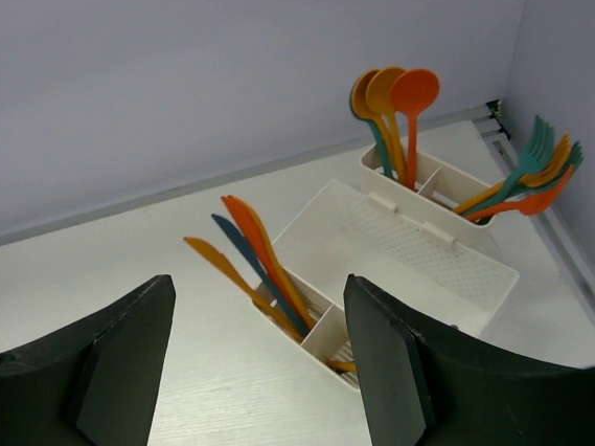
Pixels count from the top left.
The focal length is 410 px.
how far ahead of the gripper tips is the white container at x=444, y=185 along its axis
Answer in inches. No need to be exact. 8 in.
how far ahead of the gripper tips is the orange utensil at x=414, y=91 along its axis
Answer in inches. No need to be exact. 9 in.
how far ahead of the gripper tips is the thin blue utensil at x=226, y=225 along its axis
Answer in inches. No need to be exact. 5 in.
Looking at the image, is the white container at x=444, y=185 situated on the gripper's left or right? Right.
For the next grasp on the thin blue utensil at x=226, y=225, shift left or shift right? Left.
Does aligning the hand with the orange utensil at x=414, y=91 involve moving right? Yes.
